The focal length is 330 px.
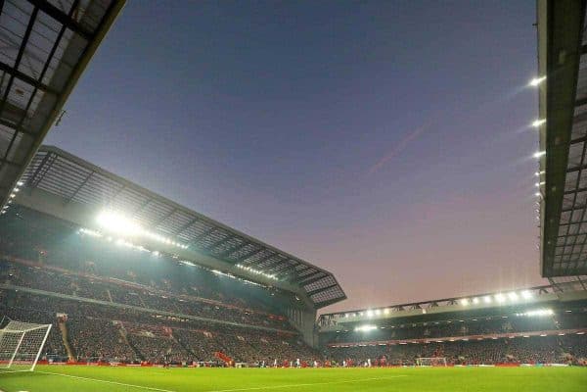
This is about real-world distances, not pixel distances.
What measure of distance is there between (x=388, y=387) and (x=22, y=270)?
43528mm

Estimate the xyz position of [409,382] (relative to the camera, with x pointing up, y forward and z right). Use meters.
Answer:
(-8.91, 15.91, 5.54)

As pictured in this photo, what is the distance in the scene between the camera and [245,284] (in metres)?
74.1

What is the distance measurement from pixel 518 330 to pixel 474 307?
24.7 feet

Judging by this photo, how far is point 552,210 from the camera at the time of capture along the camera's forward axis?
79.5 ft

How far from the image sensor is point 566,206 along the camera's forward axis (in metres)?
24.3

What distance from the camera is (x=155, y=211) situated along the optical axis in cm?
4484

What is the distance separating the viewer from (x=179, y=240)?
52.7 meters

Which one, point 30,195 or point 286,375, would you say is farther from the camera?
point 30,195

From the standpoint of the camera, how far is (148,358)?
3894cm

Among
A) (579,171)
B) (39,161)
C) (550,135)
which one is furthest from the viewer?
(39,161)

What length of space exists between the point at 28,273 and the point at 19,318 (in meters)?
6.94

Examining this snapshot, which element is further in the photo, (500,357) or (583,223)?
(500,357)

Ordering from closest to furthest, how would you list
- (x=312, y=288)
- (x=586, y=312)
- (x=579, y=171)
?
(x=579, y=171) < (x=586, y=312) < (x=312, y=288)

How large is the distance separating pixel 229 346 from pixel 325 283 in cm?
2582

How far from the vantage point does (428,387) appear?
13.1 m

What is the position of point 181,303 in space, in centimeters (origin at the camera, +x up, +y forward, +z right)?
(-1774, 5516, -1855)

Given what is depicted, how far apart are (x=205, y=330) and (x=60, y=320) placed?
22496 mm

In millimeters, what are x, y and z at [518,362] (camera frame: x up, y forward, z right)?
(-25595, 51406, 34655)

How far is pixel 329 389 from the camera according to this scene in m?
12.5

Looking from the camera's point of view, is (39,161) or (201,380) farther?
(39,161)

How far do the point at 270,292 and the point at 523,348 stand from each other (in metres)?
47.8

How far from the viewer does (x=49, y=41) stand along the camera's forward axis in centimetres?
1098
